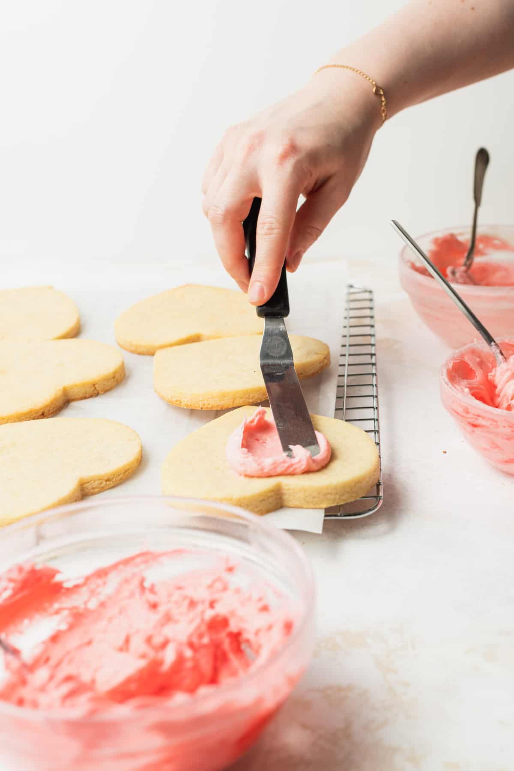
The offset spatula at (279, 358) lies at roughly 776 mm from the camera.
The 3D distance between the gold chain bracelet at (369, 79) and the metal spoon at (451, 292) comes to 171 mm.
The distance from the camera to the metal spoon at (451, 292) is 764 mm.
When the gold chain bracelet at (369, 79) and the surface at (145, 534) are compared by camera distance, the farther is the gold chain bracelet at (369, 79).
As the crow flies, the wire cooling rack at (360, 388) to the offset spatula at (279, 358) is 89 mm.
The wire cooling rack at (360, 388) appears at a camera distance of 837 mm.
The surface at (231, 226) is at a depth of 775 mm.
